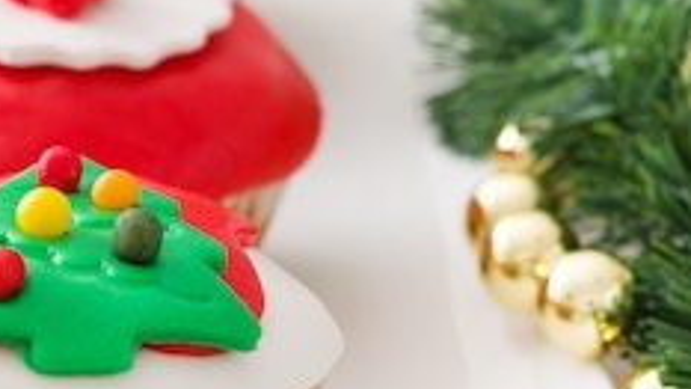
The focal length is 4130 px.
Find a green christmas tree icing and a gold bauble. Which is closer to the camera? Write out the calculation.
Green christmas tree icing: at (78, 283), depth ≈ 52.3 cm
Gold bauble: at (582, 301), depth ≈ 58.3 cm
Compare the depths: 52.3 < 58.3
Closer to the camera: green christmas tree icing
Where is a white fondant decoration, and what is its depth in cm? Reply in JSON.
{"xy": [87, 37], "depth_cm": 60.4}
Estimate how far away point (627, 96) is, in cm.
60.6
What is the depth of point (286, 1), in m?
0.718
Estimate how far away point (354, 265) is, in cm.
62.6
